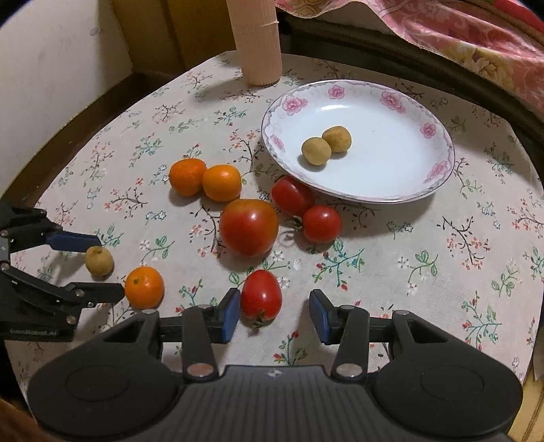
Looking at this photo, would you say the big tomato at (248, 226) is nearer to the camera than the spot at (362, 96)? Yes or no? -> yes
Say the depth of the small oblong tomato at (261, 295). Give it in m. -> 0.149m
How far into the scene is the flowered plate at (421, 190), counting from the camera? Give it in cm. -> 16.5cm
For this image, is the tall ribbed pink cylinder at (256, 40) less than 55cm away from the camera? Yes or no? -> yes
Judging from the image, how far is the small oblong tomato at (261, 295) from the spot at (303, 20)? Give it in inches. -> 15.5in
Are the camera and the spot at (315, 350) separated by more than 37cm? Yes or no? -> no
